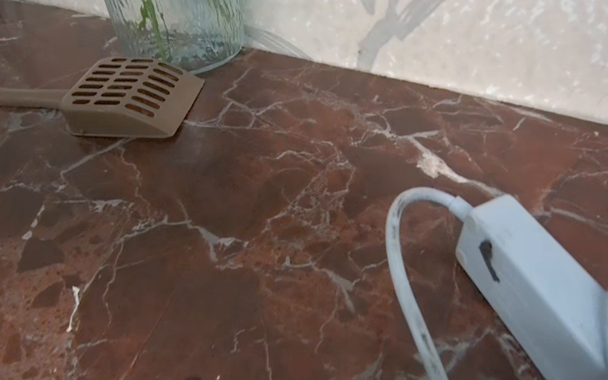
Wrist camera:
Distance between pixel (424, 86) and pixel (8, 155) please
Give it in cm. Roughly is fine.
35
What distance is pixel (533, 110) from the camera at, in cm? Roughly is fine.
34
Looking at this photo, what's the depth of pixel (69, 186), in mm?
310
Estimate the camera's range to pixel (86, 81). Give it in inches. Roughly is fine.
14
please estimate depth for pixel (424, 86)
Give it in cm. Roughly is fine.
37
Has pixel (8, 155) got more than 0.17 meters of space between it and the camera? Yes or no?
Yes.
